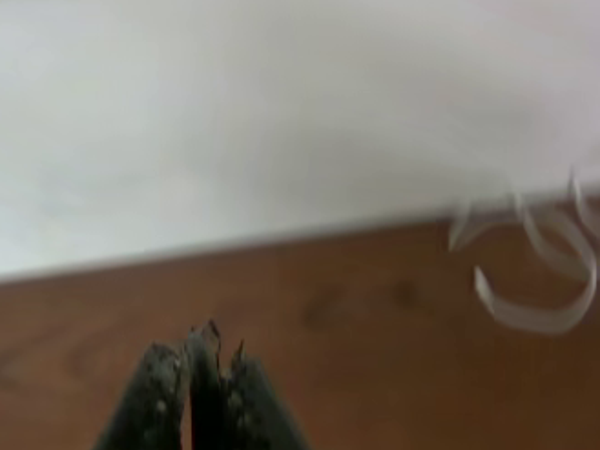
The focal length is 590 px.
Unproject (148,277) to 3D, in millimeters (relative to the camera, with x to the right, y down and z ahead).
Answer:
(-164, 58, 627)

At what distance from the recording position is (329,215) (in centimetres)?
62.2

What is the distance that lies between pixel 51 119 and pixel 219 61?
14.1 cm

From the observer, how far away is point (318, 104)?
0.480 meters

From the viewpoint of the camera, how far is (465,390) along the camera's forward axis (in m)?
0.562

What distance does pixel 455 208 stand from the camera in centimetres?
65.3

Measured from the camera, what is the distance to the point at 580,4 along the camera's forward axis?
44.5cm

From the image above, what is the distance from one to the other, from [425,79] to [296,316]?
25.9 centimetres

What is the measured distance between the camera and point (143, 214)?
56.1 centimetres

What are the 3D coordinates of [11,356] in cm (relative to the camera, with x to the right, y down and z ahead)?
(-29.9, 13.8, 58.1)

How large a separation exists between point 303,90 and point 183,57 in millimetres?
101

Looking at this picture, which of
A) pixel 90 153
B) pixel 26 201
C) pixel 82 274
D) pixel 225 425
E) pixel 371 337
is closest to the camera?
pixel 225 425

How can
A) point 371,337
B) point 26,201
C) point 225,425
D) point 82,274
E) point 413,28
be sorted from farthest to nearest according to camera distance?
point 82,274 > point 371,337 > point 26,201 > point 413,28 > point 225,425

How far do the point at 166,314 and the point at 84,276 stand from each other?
0.108 m

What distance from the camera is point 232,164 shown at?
0.523 metres

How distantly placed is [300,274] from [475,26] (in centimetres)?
29.3

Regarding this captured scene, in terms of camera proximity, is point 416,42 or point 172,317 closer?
point 416,42

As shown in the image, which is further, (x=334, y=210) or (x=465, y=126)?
(x=334, y=210)

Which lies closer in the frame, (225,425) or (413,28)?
(225,425)

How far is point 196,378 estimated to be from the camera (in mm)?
86

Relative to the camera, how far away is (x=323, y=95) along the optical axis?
47.1cm

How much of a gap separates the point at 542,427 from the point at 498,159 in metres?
0.236

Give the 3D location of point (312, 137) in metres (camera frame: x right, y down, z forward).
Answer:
(0.009, -0.075, 0.512)
